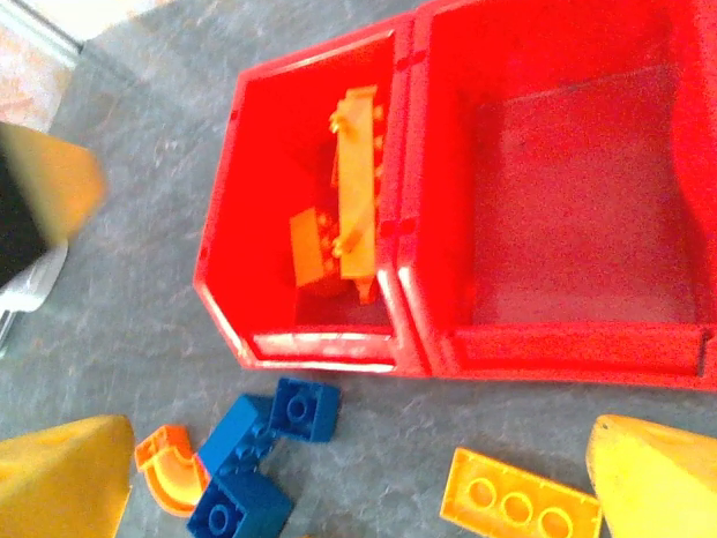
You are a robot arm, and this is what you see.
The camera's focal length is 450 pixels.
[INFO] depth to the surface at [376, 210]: 9 in
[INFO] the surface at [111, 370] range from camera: 15 in
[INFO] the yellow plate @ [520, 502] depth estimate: 8 in
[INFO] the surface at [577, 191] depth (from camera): 9 in
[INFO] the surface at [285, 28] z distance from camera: 16 in
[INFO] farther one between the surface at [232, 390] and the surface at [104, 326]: The surface at [104, 326]
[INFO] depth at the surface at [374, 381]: 10 in
